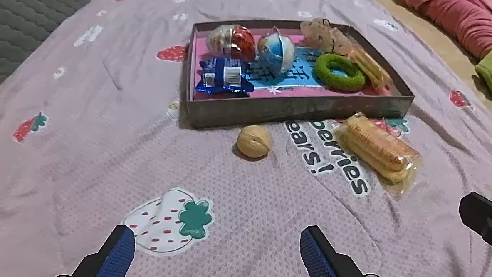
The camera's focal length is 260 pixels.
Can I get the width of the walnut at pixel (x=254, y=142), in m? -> approx. 0.036 m
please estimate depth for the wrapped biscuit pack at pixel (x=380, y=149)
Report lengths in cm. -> approx. 21.6 cm
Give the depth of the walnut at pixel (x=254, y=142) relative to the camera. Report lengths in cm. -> approx. 25.0 cm
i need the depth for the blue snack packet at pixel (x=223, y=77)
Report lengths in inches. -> approx. 12.1 in
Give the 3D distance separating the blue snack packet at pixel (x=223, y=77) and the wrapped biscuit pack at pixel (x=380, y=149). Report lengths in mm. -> approx. 199 mm
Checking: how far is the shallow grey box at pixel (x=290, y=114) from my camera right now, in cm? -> approx. 28.9 cm
